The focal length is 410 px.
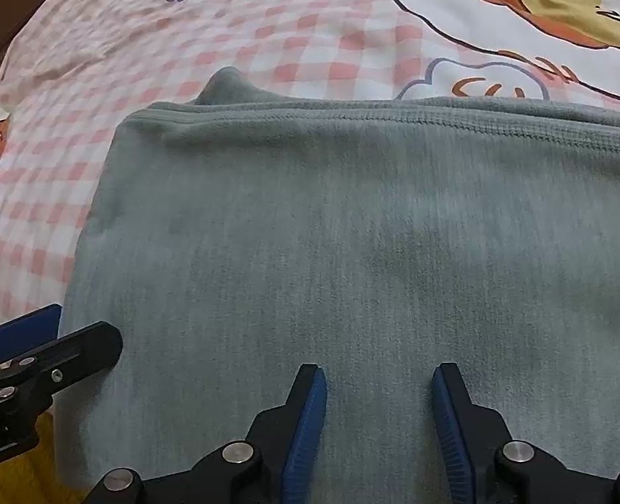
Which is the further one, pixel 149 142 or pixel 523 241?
pixel 149 142

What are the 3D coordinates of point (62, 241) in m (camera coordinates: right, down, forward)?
(-0.158, -0.008, 0.223)

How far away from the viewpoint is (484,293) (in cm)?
12.1

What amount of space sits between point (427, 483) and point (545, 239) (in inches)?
3.47

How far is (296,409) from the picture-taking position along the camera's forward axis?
0.316 ft

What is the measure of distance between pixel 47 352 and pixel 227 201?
3.89 inches

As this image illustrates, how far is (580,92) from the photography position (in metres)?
0.160

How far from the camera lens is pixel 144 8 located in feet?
1.441

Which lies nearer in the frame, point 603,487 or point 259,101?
point 603,487

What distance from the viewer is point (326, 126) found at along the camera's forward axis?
0.164 meters

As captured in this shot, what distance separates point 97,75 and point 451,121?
37.9 cm

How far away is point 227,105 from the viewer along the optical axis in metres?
0.192

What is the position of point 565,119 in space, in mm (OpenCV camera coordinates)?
(99, -55, 133)

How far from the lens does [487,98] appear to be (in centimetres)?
14.8

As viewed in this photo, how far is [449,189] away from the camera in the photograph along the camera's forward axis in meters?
0.136

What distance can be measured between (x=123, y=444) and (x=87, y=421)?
2.4cm

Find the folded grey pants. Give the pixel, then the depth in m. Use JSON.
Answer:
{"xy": [421, 278], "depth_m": 0.129}

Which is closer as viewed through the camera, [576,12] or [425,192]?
[425,192]
